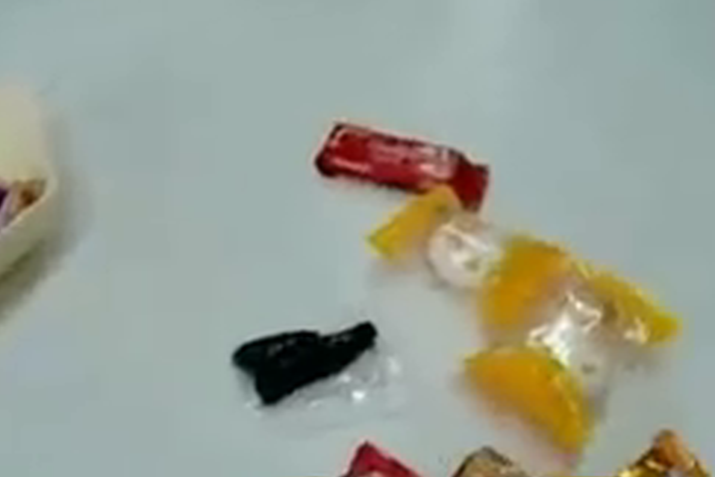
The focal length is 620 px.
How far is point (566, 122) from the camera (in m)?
0.366
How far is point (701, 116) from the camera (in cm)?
38.6
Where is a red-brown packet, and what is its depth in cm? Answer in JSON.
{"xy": [357, 154], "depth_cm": 30.5}
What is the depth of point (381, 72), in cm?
40.6
